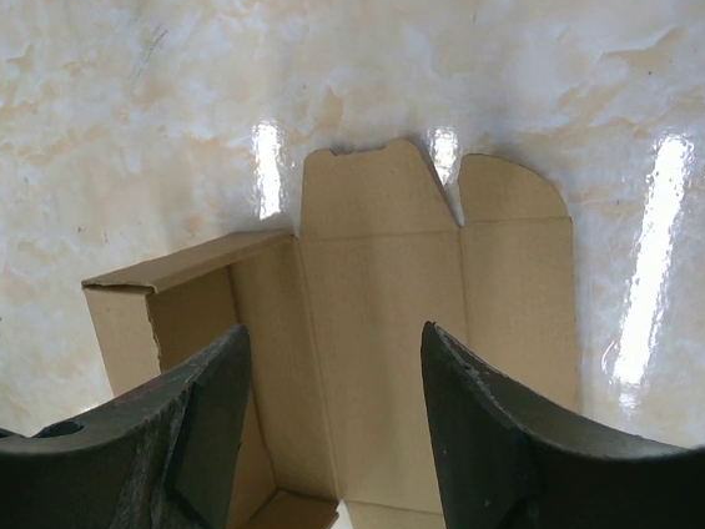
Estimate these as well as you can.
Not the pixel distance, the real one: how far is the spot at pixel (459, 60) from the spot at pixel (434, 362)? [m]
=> ~0.15 meters
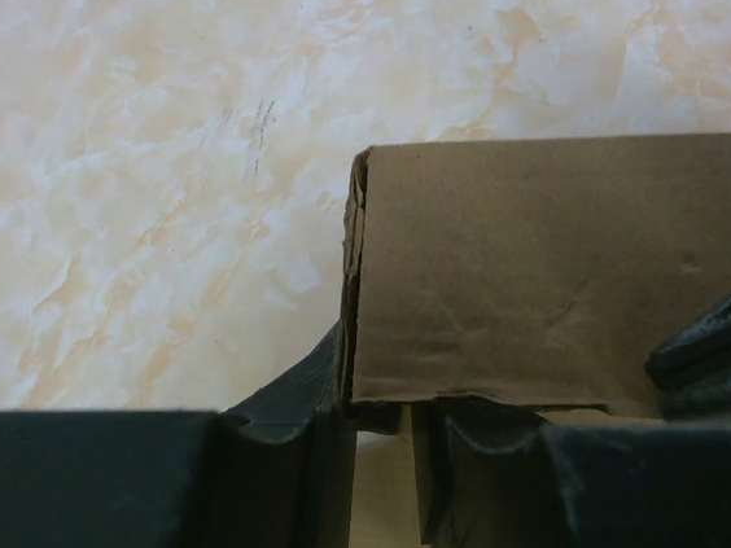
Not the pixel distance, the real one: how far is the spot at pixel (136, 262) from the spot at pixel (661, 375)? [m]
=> ~0.19 meters
